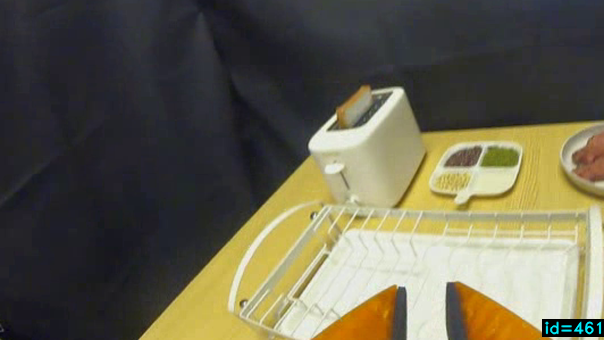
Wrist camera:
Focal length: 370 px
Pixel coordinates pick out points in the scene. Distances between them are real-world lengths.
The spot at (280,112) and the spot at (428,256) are 68.4 centimetres apart.
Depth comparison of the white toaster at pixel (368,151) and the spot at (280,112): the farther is the spot at (280,112).
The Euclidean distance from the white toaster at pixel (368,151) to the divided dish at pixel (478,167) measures 20.7 centimetres.
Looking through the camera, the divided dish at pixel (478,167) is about 59.6 centimetres away.
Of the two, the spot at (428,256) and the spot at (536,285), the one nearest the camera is the spot at (536,285).
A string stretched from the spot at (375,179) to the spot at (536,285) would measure 31.4 centimetres.
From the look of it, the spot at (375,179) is 58.7 centimetres from the camera.
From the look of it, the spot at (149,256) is 89.5 centimetres from the camera.
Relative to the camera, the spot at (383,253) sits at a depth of 52.0 centimetres.
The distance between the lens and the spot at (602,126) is 50.0 centimetres.
